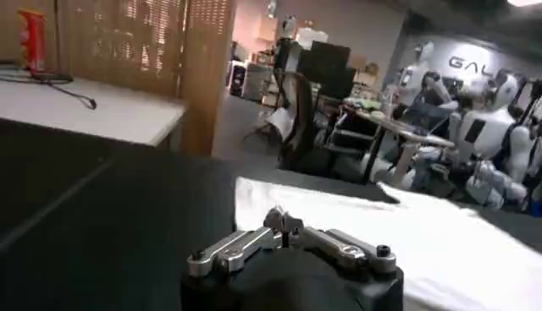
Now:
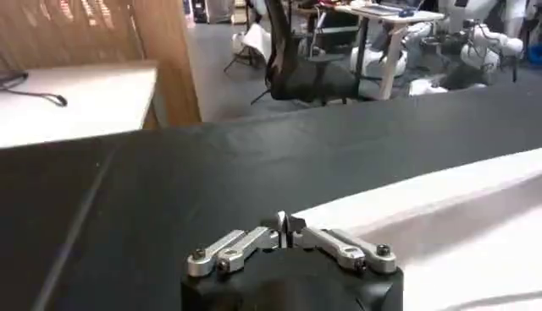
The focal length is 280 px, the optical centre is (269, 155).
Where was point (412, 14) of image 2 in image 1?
[424, 135]
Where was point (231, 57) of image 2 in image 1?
[253, 129]
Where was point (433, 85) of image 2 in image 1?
hidden
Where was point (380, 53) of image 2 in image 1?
[390, 164]
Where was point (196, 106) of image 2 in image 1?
[208, 153]
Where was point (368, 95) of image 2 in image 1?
hidden
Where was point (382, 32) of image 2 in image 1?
[395, 147]
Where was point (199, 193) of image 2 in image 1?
[187, 211]
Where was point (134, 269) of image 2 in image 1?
[93, 258]
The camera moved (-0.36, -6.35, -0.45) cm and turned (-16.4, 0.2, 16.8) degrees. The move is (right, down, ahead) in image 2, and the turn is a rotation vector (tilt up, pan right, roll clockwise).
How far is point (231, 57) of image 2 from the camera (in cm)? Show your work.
Same point in image 1: (253, 129)
Lens distortion: small
Corrected for the turn = (253, 129) rotated by (16.4, -0.2, -16.8) degrees = (231, 51)
Disparity in y = 51 - 57 = -6 px, too small to triangulate
Depth by eye: about 389.1 cm
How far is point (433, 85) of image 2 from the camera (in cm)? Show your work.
Same point in image 1: hidden, so can't triangulate
Depth by eye: about 207.7 cm
